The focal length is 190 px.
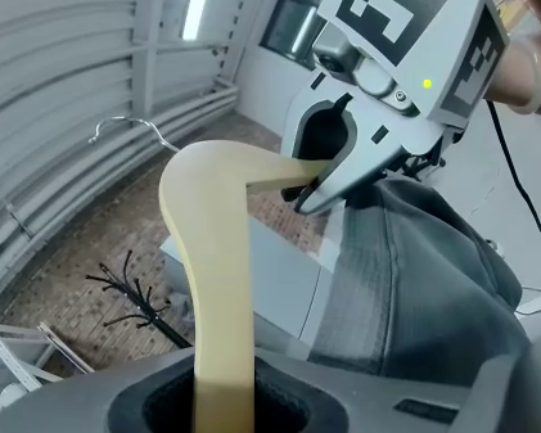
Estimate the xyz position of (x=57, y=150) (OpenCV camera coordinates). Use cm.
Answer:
(-168.5, -66.3, 99.7)

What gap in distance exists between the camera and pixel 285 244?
3.986ft

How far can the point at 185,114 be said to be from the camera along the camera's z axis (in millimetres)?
2170

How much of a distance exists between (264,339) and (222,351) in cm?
130.7

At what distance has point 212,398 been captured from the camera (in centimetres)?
5.2

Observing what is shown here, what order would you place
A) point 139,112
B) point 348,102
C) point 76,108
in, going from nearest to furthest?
point 348,102, point 76,108, point 139,112

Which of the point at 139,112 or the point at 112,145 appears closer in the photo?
the point at 112,145

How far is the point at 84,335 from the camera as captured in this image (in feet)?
2.387

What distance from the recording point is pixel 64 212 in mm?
959

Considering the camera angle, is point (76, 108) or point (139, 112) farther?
point (139, 112)

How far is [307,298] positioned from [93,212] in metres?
1.819

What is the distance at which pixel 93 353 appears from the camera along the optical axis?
0.699 m

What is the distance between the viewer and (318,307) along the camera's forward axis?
1.052 metres

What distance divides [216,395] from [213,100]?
3.243 meters

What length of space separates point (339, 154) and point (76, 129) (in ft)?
6.748

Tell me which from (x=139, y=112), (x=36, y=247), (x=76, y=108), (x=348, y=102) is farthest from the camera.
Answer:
(x=139, y=112)

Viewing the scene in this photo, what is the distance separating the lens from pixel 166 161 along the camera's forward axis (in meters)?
1.983

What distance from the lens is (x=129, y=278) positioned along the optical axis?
3.684 ft

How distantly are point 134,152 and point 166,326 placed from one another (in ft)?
5.410

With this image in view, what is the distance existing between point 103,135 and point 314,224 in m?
2.550

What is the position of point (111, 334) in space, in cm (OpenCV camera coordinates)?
(-102.5, 76.8, 83.8)

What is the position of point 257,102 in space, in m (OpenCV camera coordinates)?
(-0.145, -2.006, 3.288)

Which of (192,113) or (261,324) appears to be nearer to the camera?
(261,324)
